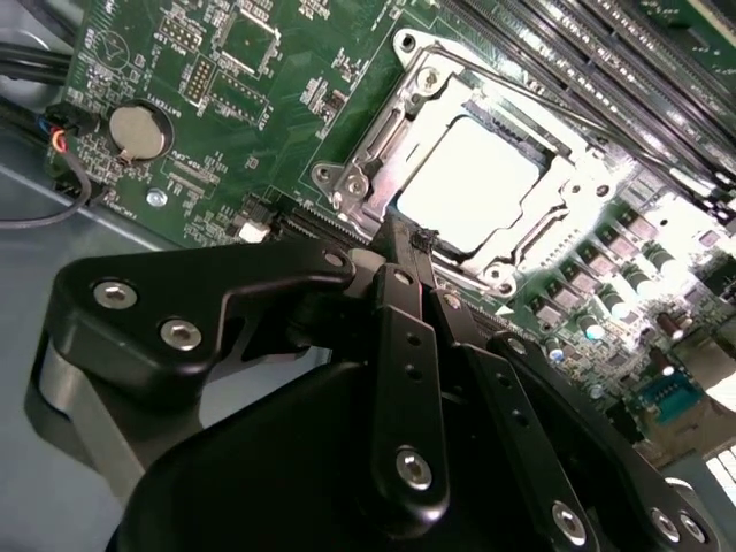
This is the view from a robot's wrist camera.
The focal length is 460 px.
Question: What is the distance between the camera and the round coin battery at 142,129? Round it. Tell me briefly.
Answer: It's about 17 cm away.

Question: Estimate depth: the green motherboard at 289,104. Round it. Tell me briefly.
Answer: I'd estimate 16 cm.

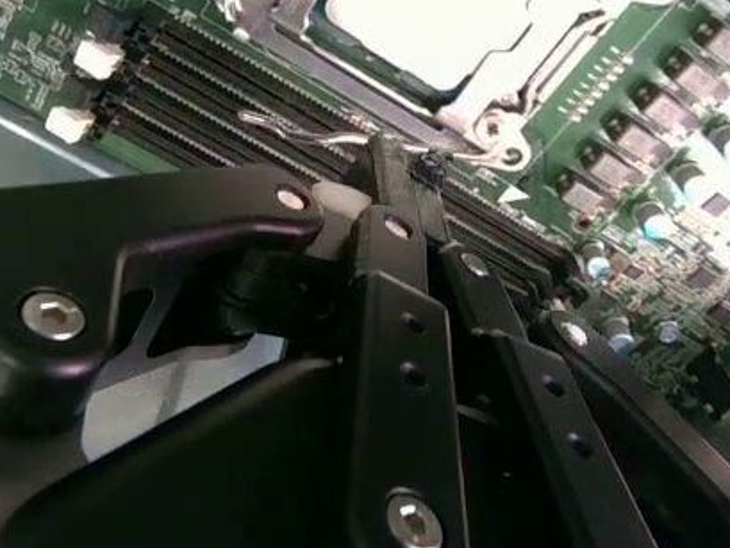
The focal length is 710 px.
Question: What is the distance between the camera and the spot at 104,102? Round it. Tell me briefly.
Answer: It's about 17 cm away.

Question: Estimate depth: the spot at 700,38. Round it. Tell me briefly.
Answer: I'd estimate 17 cm.

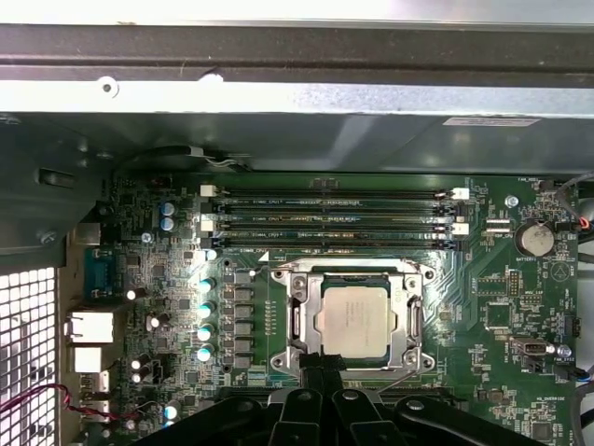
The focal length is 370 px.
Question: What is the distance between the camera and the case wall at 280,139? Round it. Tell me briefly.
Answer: It's about 16 cm away.

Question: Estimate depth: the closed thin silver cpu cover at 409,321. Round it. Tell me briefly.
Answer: I'd estimate 22 cm.

